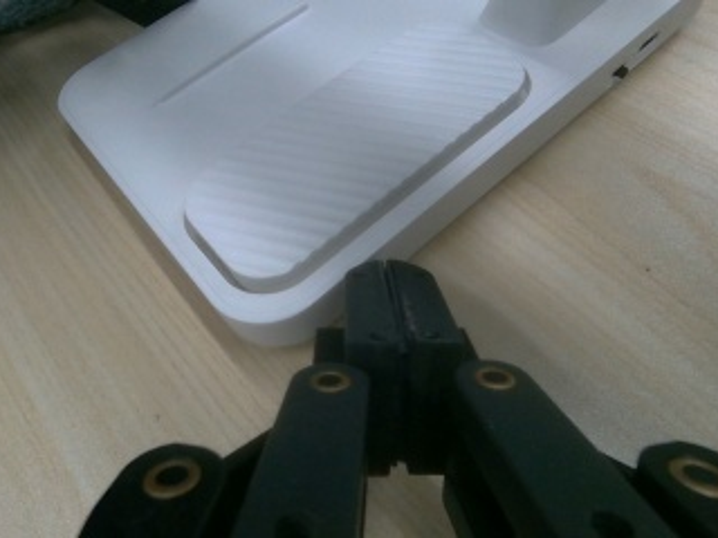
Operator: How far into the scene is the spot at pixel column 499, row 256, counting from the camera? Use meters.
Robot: 0.123 m
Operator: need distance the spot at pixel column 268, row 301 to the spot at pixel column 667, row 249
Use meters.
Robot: 0.095 m
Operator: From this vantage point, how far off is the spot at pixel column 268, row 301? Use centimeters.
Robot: 10.9 cm
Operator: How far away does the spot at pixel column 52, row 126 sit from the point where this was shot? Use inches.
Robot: 6.4 in
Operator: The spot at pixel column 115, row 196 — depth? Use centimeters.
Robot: 14.5 cm
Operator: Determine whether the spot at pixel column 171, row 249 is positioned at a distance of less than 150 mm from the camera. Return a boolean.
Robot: true
